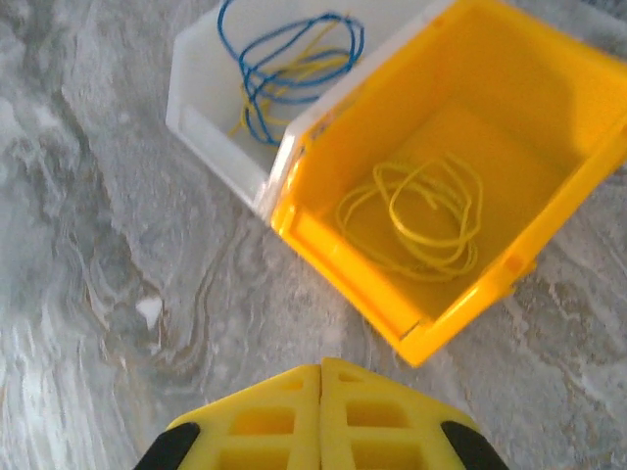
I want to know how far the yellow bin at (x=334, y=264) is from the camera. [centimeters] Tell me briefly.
Depth: 21.7 centimetres.

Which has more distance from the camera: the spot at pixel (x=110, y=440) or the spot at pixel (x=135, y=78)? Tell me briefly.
The spot at pixel (x=135, y=78), I'd say.

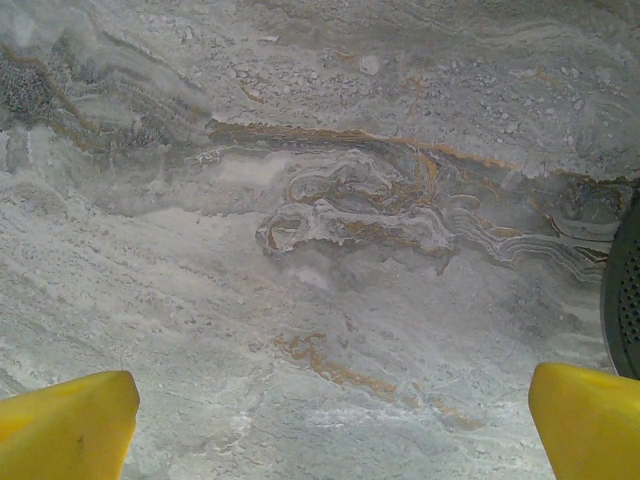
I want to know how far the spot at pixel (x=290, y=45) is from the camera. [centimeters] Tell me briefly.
Depth: 20.3 centimetres.

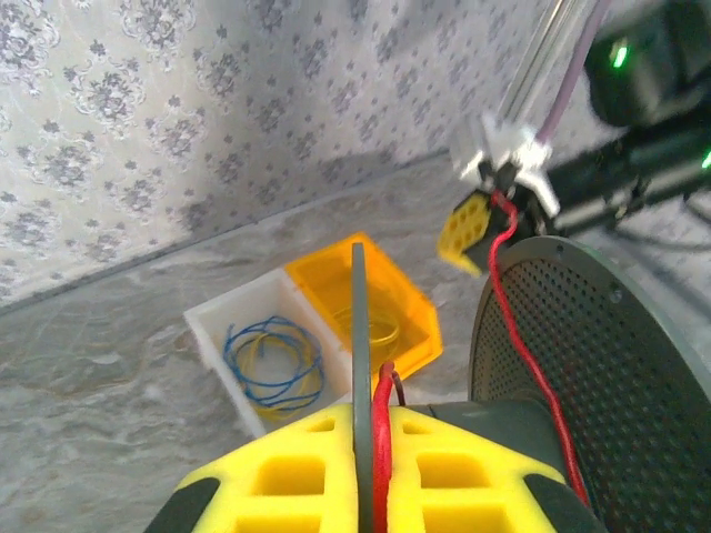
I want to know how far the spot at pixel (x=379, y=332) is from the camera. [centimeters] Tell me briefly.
Depth: 55.3 centimetres.

